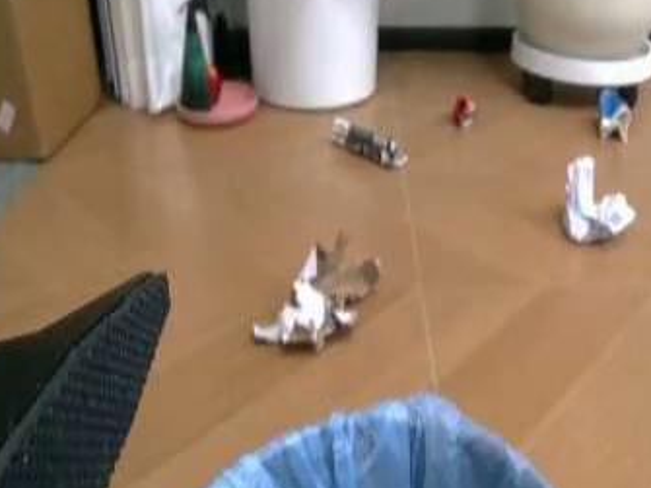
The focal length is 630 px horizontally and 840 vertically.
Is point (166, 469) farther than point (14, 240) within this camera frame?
No

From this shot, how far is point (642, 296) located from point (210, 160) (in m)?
0.90

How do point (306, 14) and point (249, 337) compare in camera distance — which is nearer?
point (249, 337)

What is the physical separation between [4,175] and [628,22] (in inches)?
58.04

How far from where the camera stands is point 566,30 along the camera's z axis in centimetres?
159.3

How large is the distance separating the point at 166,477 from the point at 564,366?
1.738 feet

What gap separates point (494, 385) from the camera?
81.6cm

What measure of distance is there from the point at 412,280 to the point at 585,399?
32.1 cm

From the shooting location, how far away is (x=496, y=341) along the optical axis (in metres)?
0.89

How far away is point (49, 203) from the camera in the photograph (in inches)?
49.61

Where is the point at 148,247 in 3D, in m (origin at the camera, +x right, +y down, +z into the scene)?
(-0.304, 0.007, 1.118)

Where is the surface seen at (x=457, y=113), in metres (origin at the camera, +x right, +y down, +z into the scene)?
(0.330, -0.240, 1.548)

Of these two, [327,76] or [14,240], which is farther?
[327,76]

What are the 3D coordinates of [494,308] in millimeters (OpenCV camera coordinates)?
(263, 75, 955)

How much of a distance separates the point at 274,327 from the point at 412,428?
507mm

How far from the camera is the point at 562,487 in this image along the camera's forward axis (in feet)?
2.23

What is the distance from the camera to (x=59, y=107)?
58.29 inches

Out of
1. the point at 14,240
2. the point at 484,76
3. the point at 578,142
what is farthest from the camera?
the point at 484,76

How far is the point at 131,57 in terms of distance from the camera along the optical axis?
162.6 cm

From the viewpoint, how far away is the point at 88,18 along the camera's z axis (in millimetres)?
1627

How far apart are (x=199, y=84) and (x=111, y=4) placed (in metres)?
0.27

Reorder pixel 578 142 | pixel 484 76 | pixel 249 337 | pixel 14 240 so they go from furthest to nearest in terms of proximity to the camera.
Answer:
pixel 484 76
pixel 578 142
pixel 14 240
pixel 249 337

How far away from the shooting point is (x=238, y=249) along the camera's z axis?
43.46 inches
